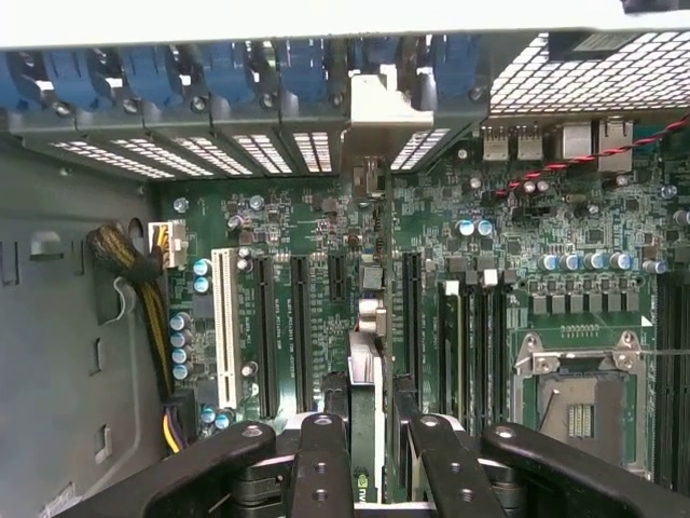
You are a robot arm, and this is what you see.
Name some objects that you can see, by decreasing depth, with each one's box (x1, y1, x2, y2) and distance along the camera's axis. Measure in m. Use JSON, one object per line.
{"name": "black expansion slot", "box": [254, 257, 279, 418], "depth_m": 0.239}
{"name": "black expansion slot", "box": [491, 280, 509, 424], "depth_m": 0.237}
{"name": "black expansion slot", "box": [473, 286, 491, 435], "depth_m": 0.236}
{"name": "blue capacitor", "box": [215, 412, 231, 430], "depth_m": 0.235}
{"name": "blue capacitor", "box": [199, 406, 217, 424], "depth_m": 0.235}
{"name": "blue capacitor", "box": [172, 363, 192, 381], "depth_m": 0.232}
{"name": "blue capacitor", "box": [171, 346, 191, 364], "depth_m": 0.232}
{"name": "green computer motherboard", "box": [158, 138, 690, 479], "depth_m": 0.232}
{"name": "blue capacitor", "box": [169, 330, 192, 347], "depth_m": 0.232}
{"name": "black expansion slot", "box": [290, 256, 314, 412], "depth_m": 0.231}
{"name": "blue capacitor", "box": [169, 312, 191, 331], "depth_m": 0.231}
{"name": "blue capacitor", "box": [193, 276, 210, 295], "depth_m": 0.230}
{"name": "blue capacitor", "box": [609, 253, 633, 270], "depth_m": 0.230}
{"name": "black expansion slot", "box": [328, 253, 347, 302], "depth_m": 0.230}
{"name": "blue capacitor", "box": [193, 258, 212, 276], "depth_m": 0.230}
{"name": "blue capacitor", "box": [475, 220, 493, 236], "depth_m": 0.230}
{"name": "blue capacitor", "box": [537, 255, 558, 272], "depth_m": 0.229}
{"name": "blue capacitor", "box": [456, 220, 474, 236], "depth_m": 0.228}
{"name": "black expansion slot", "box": [402, 253, 424, 406], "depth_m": 0.228}
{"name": "white expansion slot", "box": [211, 248, 242, 409], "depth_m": 0.223}

